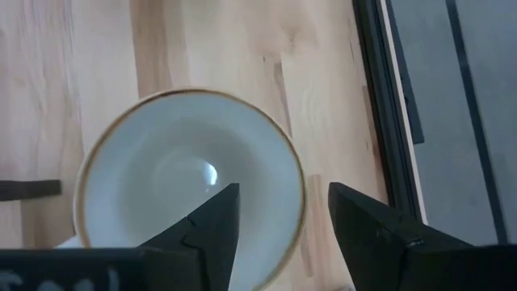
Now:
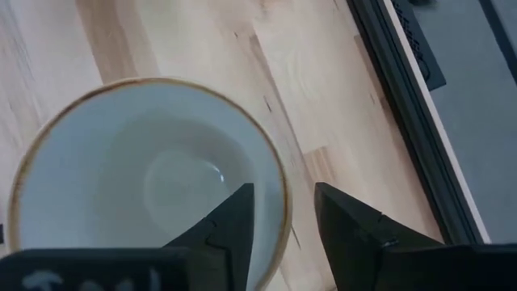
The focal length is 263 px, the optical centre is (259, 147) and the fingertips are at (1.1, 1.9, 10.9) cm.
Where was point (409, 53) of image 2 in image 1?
[404, 107]
